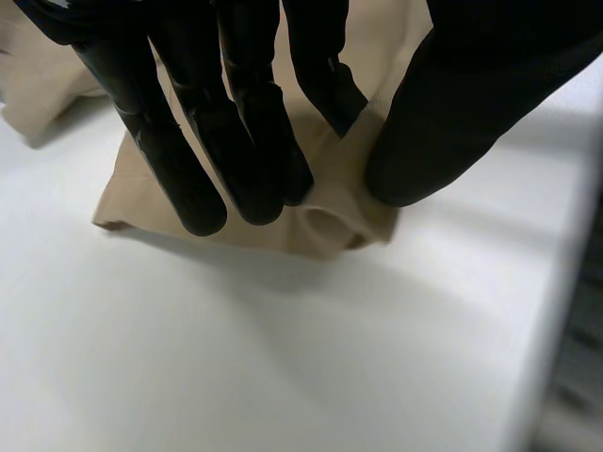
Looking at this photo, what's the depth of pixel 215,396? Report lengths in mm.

200

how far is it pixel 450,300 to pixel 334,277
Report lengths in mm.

62

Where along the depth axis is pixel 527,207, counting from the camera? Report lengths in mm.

202

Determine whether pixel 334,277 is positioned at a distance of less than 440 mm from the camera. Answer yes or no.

Yes.

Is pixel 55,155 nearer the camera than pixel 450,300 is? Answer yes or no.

No.

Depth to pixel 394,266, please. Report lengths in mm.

205

